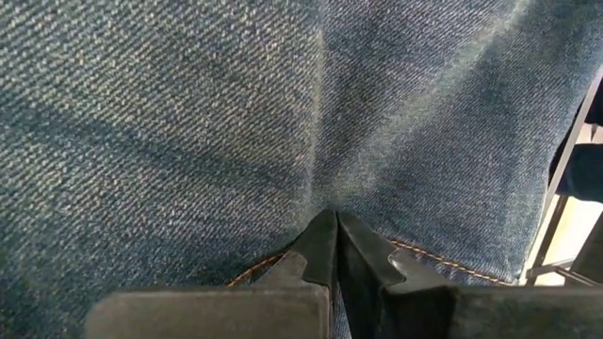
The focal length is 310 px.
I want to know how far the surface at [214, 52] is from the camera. 0.085 m.
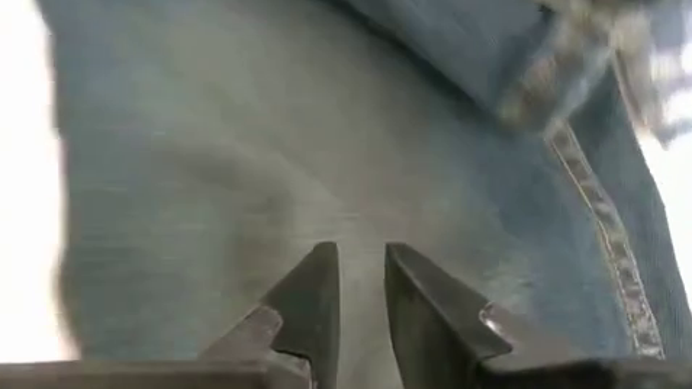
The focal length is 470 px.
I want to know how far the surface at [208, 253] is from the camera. 0.152 m.
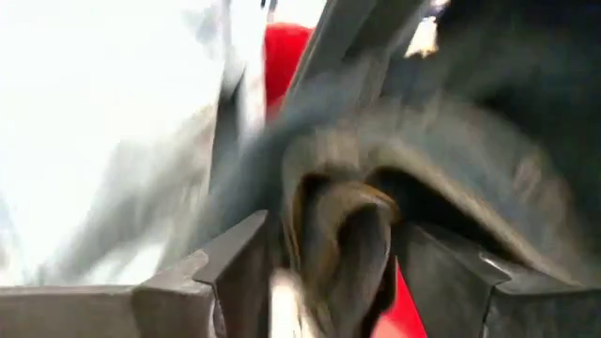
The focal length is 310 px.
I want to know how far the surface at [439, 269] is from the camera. 0.075 m.
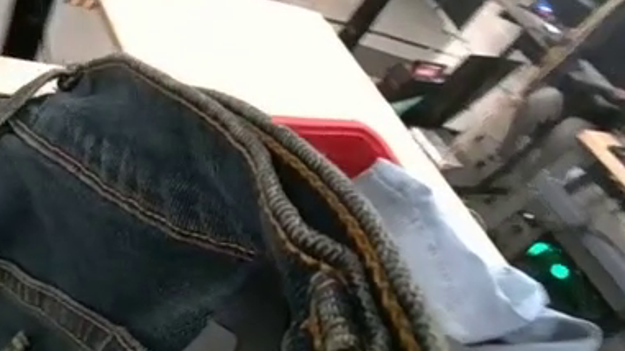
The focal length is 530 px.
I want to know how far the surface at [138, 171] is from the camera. 0.145 m.
